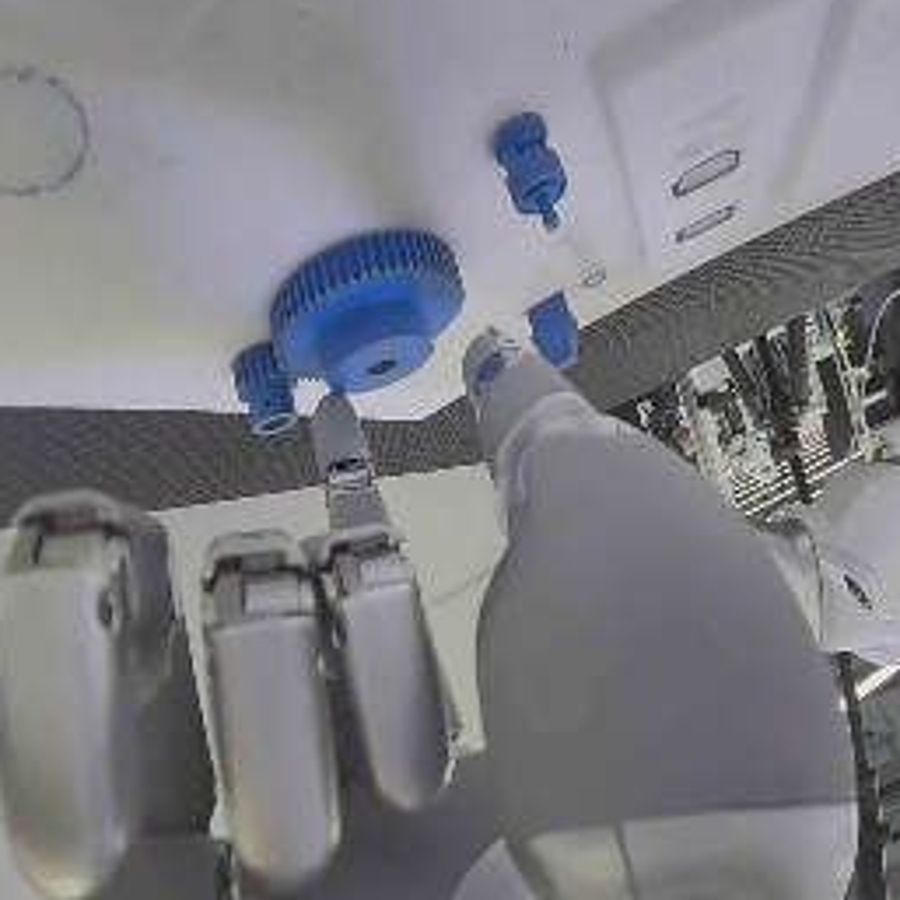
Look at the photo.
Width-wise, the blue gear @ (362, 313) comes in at 6 centimeters.
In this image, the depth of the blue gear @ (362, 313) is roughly 13 centimeters.
